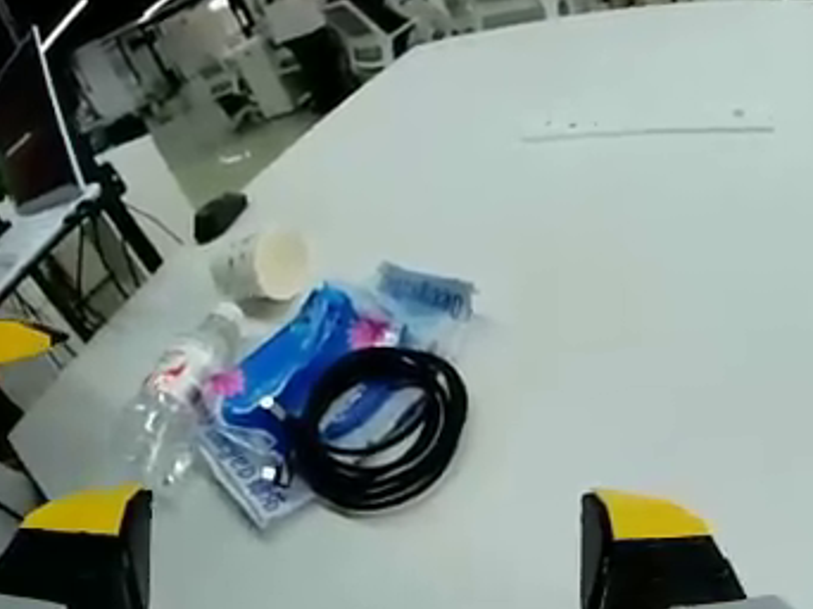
Along the camera's viewing axis, the paper cup is 0.439 m out.
Measured end to end, the paper cup is approximately 0.093 m.
The real-world width of the paper cup is close to 0.060 m.
